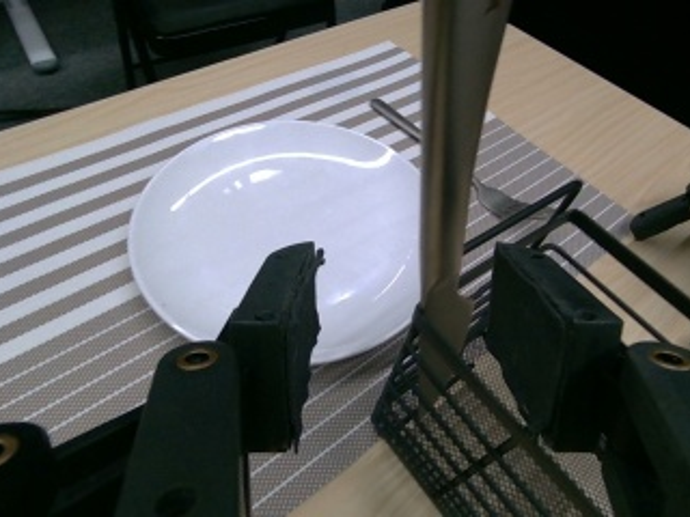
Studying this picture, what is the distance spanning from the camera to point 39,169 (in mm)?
342

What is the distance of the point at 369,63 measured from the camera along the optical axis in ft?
1.478

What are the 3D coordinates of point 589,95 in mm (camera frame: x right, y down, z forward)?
(239, -159, 444)

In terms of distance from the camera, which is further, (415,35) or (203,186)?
(415,35)

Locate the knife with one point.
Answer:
(453,184)

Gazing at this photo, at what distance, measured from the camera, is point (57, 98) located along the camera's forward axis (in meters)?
1.403

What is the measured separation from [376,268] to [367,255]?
1.2cm

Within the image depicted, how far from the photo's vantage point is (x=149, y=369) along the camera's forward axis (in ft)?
0.843

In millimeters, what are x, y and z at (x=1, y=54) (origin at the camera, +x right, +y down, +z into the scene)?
(-1077, -639, 1509)

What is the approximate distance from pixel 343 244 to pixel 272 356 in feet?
0.774

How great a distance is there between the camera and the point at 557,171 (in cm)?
37.4

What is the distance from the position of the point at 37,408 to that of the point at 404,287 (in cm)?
20.5

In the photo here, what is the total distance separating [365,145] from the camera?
1.160 feet

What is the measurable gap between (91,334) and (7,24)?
73.46 inches

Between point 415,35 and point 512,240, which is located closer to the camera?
point 512,240

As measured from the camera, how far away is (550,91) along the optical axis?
443 millimetres

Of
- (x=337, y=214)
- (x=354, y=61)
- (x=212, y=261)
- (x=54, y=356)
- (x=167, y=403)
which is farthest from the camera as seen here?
(x=354, y=61)

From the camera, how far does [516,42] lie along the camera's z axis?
0.497m
